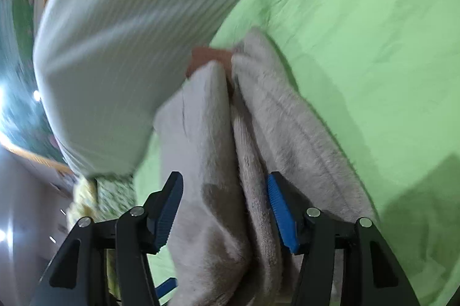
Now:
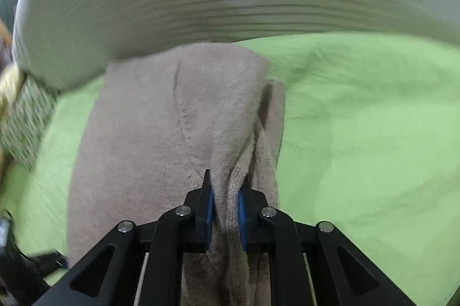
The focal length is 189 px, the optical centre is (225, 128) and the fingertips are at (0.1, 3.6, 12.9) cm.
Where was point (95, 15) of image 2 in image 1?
[117, 89]
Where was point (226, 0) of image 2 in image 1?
[186, 13]
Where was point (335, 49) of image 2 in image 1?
out of view
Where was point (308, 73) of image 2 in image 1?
[271, 7]
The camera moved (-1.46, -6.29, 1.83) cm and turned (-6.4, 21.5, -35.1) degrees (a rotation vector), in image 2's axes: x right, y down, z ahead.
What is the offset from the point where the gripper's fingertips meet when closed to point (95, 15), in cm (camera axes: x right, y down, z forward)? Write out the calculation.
Same point in image 1: (117, 89)
Lens distortion: too large to triangulate
Depth by eye: about 17.7 cm
Right of the camera: about -17.7 cm
Down from the camera: about -15.5 cm
From the fingertips = (right, down, depth) - fingertips = (-17.7, -15.5, 17.7) - (0.1, 3.6, 12.9) = (-17.8, -19.1, 4.8) cm
Is that point where the fingertips would close? no
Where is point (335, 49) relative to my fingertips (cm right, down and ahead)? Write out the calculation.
Same point in image 1: out of view, so can't triangulate
Depth by eye: about 13.7 cm
Right of the camera: about 9.8 cm
Down from the camera: about -7.0 cm
From the fingertips = (right, down, depth) - fingertips = (9.8, -7.0, 13.7) - (0.1, 3.6, 12.9) = (9.7, -10.6, 0.8) cm
Is that point where the fingertips would close? no
